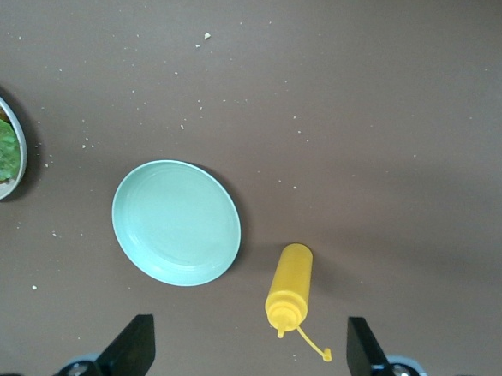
> Relative to the hand, does the yellow squeeze bottle fall on the left or right?
Right.
> How far ahead of your fingertips is the mint-green plate near x=176, y=223, counting only the way the gripper faces, in cm?
34.5 cm.
> Is the mint-green plate near x=176, y=223 on the gripper's right or left side?
Left.
> How far in front of the end effector tip, along its axis, is the yellow squeeze bottle, in cm?
17.7 cm.
